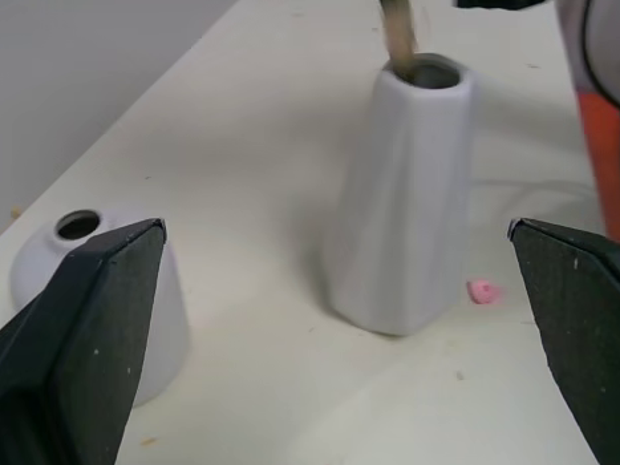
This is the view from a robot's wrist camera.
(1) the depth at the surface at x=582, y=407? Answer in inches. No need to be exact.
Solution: About 3 in
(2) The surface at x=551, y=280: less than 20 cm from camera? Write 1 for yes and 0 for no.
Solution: 1
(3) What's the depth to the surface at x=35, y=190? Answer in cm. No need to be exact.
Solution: About 36 cm
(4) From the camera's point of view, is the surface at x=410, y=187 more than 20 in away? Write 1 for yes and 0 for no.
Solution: 0
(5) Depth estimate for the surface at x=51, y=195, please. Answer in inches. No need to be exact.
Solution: About 14 in
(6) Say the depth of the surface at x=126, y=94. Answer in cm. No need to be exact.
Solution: About 45 cm
